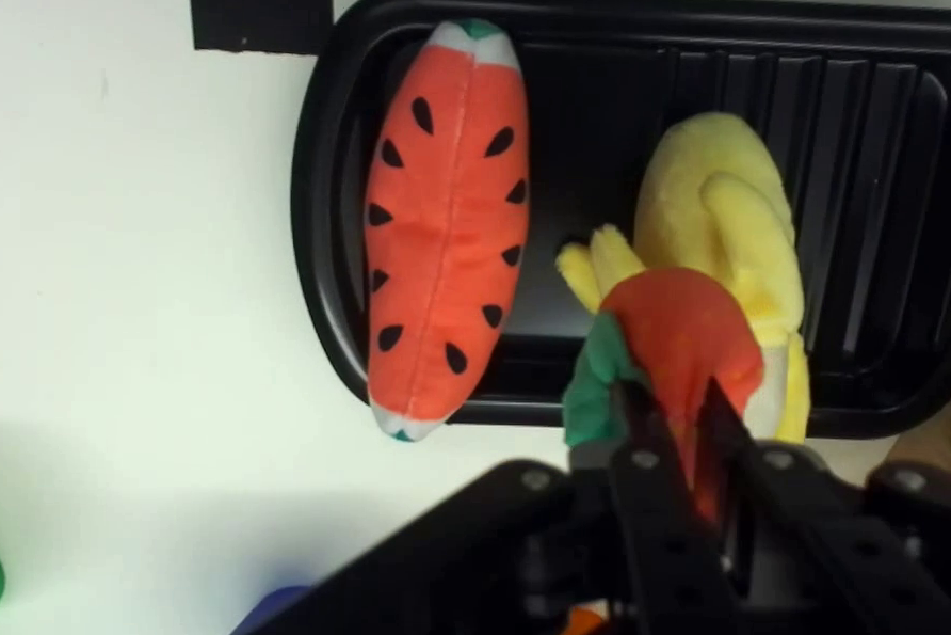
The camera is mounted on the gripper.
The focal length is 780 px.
(1) how wide the watermelon at <446, 210> is?
1. 1.4 cm
2. 2.8 cm
3. 5.5 cm
Solution: 3.
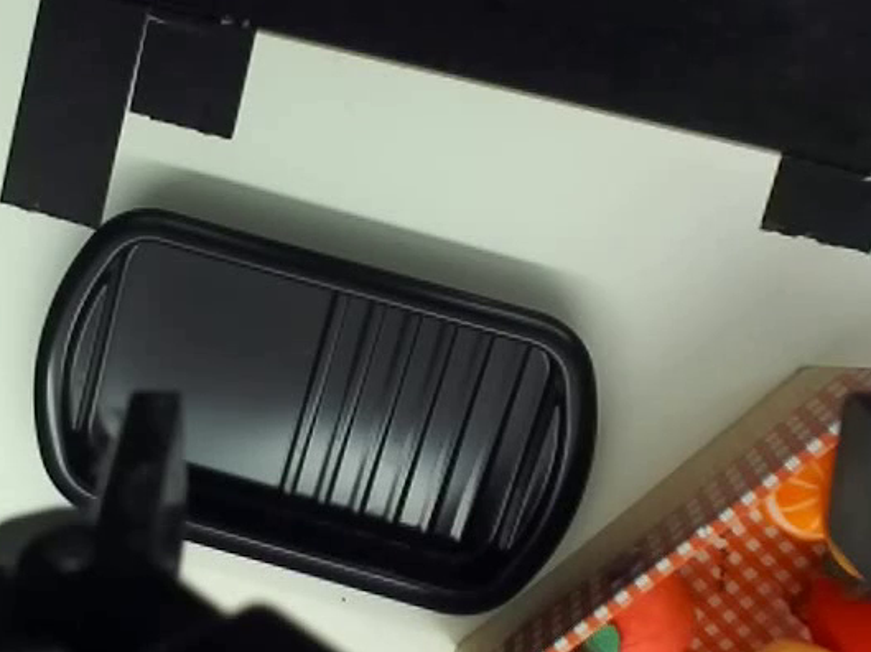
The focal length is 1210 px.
(2) how wide the black tray at <386, 392> is?
1. 32.4 cm
2. 15.2 cm
Solution: 2.
